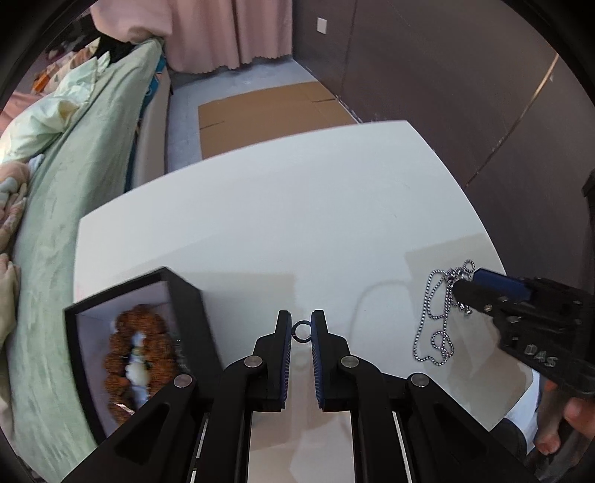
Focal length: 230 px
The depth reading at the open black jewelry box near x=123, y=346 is 0.127 m.
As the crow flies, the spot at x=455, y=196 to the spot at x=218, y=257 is 0.243 m.
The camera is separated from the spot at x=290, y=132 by 0.831 m.
